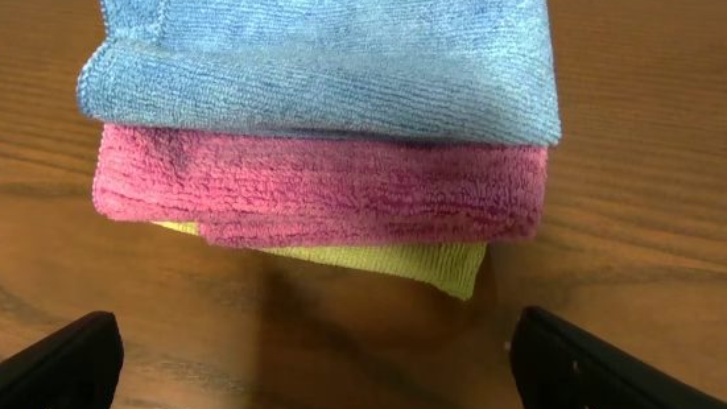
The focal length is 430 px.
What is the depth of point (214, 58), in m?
0.129
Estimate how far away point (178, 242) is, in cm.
19.5
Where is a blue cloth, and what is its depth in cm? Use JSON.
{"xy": [341, 38], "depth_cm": 14.1}
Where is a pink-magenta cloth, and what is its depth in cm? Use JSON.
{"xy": [273, 191], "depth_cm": 14.4}
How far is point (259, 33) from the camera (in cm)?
14.8
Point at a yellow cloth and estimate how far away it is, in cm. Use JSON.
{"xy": [443, 264], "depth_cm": 16.2}
